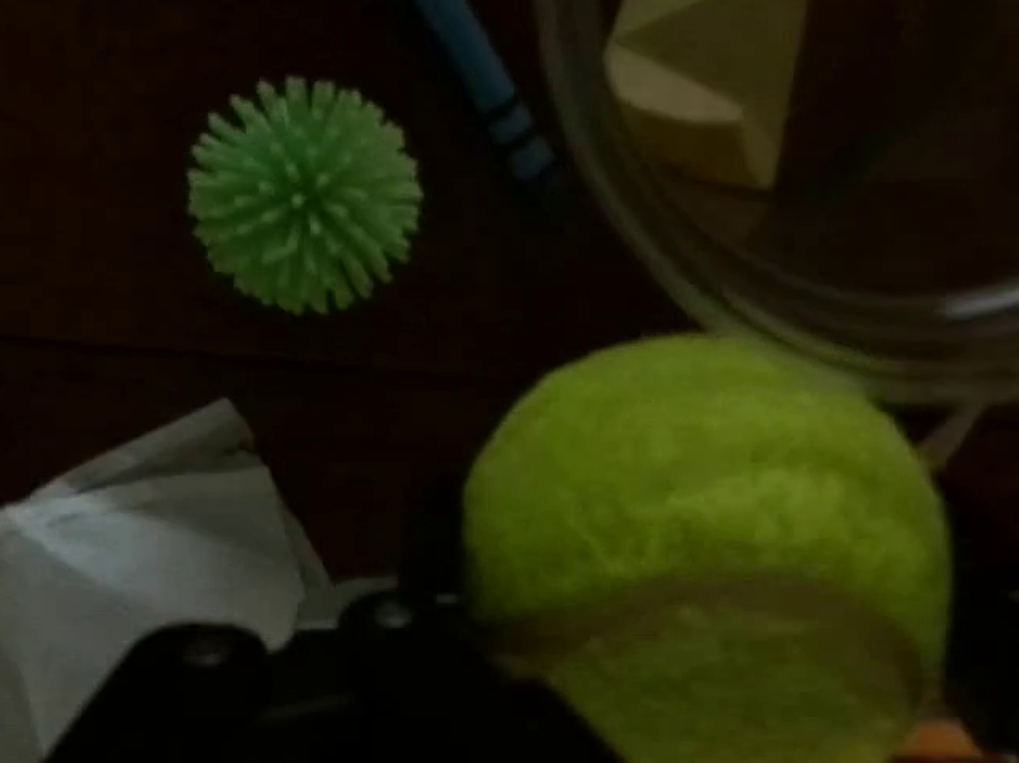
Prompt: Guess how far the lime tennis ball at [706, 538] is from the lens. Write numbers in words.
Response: Thirteen centimetres.

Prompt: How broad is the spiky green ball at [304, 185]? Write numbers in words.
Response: Four centimetres.

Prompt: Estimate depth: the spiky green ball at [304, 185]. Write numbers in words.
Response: Twenty centimetres.

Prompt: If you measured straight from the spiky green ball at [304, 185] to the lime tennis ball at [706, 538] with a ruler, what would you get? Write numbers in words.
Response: Ten centimetres.

